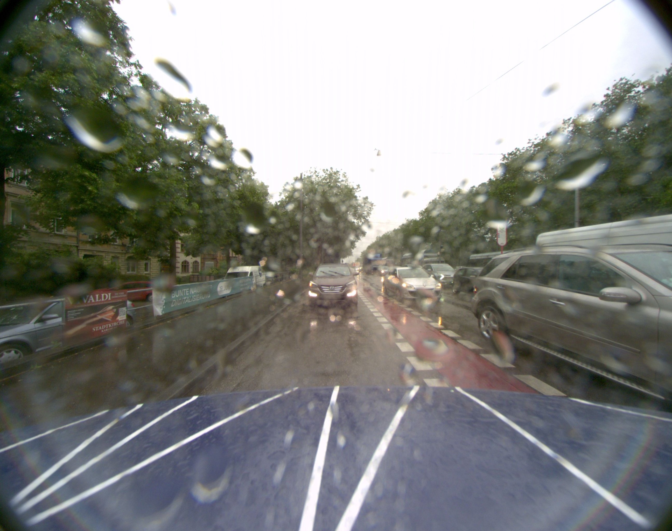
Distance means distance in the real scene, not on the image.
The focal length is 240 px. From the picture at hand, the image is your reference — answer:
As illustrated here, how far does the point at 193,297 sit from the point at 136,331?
7.45 ft

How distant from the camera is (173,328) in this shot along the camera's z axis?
6188 mm

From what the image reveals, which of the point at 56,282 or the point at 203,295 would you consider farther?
the point at 56,282

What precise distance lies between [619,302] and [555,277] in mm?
746

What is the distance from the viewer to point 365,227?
49182 mm

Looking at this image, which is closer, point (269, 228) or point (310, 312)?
point (310, 312)

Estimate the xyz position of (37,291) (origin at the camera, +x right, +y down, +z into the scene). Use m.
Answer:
(-19.34, 1.47, 15.24)

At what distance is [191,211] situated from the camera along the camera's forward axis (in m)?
13.0

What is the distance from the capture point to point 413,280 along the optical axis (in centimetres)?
944

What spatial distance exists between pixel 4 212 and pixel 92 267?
10870 mm

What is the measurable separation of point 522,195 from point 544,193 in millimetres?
3610

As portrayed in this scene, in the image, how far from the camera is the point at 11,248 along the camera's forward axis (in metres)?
8.73

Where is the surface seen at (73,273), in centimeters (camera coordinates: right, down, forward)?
(-1924, 37, 1723)

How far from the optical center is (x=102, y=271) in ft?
61.7

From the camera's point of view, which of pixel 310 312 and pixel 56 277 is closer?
pixel 310 312

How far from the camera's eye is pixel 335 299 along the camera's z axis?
327 inches

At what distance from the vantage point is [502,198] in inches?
1415

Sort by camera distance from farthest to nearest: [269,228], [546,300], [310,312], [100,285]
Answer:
[269,228]
[100,285]
[310,312]
[546,300]

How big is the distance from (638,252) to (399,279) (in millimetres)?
6632

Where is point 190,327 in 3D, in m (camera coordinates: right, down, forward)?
(-3.84, 1.55, 6.16)

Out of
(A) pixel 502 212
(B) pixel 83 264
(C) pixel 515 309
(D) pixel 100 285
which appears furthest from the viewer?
(A) pixel 502 212

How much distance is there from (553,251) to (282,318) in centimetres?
819

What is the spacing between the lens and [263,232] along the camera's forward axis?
31.9 m
